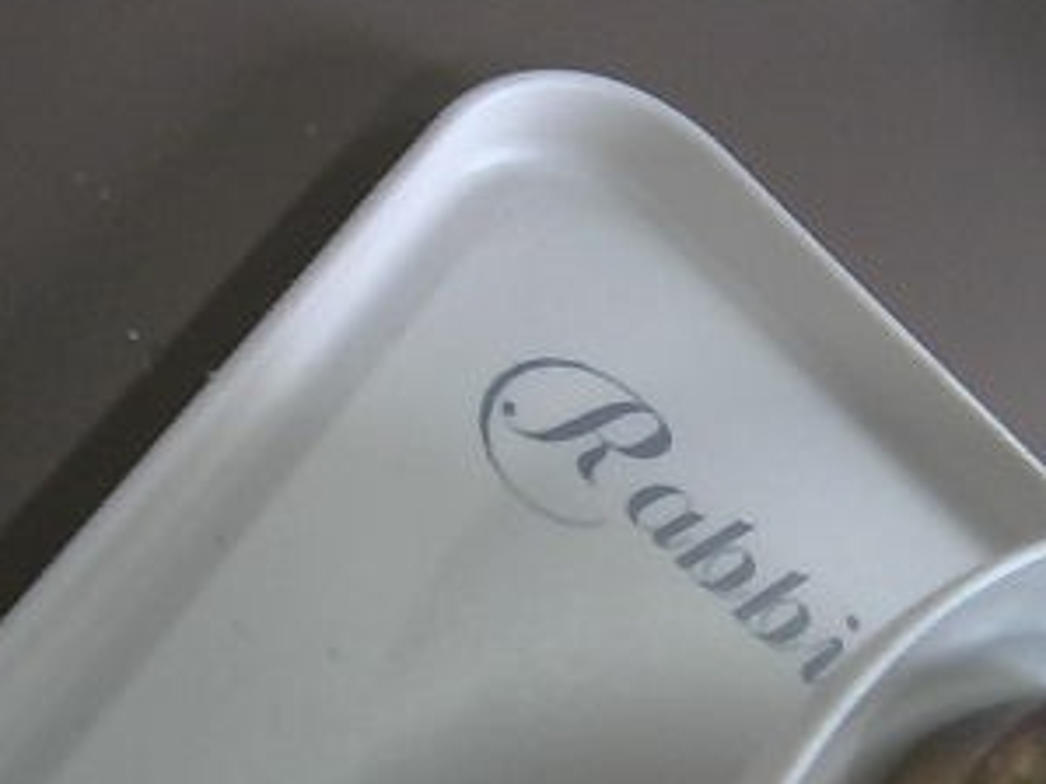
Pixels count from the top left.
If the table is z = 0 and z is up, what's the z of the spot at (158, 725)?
about 0.0 centimeters
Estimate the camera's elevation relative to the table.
about 17.9 centimeters
